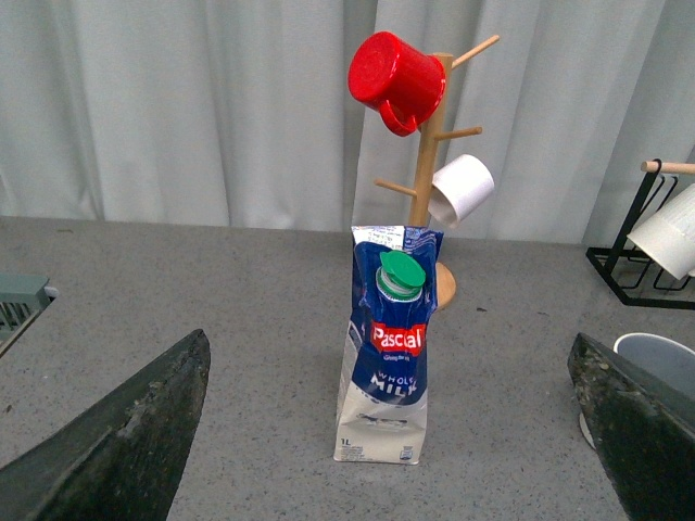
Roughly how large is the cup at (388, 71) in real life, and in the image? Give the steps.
True size ≈ 9.1 cm
Opposite edges: (361, 46), (432, 111)
Size in the image = √((432 - 361)² + (111 - 46)²) = 96 px
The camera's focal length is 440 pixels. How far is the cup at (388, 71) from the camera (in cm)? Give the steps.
Depth = focal length · true size / size in the image = 440 · 9.1 / 96 = 41.7 cm
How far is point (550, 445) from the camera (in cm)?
40.1
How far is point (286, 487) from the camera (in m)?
0.354
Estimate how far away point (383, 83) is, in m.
0.386
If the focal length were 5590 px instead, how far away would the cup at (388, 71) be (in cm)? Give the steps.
Depth = focal length · true size / size in the image = 5590 · 9.1 / 96 = 529.9 cm
